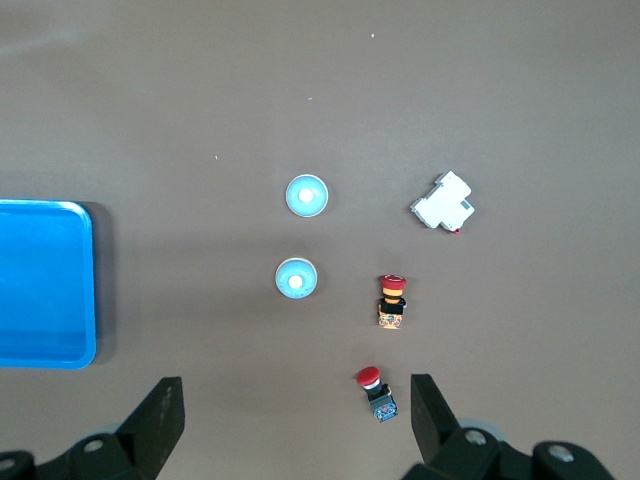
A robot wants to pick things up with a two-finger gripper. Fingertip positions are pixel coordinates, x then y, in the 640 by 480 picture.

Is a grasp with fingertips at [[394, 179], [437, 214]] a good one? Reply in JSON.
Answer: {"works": false, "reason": "finger_hits_object"}

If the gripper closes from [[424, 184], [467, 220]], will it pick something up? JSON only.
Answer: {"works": true}

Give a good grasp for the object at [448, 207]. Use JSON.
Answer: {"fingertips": [[419, 189], [466, 222]]}

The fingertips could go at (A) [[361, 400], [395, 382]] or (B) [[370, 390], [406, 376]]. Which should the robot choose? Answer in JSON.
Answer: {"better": "A", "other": "finger_hits_object"}

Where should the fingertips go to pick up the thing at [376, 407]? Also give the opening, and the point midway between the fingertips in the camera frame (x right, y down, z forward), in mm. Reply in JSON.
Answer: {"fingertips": [[361, 397], [394, 382]], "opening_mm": 57, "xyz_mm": [89, 238, 616]}

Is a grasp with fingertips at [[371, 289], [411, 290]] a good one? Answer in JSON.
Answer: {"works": true}

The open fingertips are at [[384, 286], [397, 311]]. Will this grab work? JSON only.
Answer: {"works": false, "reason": "too_narrow"}

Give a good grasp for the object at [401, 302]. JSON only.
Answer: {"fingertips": [[372, 298], [410, 301]]}

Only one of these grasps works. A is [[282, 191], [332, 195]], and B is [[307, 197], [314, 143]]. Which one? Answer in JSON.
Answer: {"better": "A", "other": "finger_hits_object"}

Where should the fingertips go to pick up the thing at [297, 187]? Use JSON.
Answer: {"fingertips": [[306, 221], [310, 168]]}

